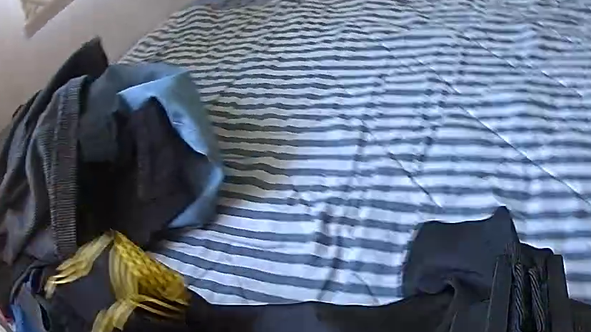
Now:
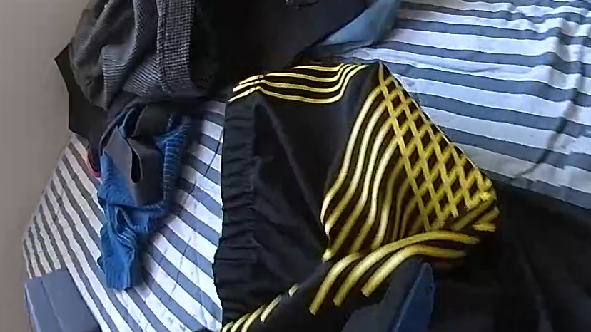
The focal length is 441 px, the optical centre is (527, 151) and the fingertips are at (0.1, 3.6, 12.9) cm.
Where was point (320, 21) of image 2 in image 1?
[163, 210]
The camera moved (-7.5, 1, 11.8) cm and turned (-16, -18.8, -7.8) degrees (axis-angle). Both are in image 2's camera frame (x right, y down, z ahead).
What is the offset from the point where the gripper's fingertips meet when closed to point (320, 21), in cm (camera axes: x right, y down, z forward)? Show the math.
In image 1: (163, 210)
Lens distortion: too large to triangulate
Estimated depth: about 28.8 cm
Right of the camera: about -15.3 cm
Down from the camera: about -9.6 cm
From the fingertips = (right, down, depth) - fingertips = (-15.3, -9.6, 28.8) - (0.1, 3.6, 12.9) = (-15.4, -13.2, 15.9) cm
Between the fingers? no
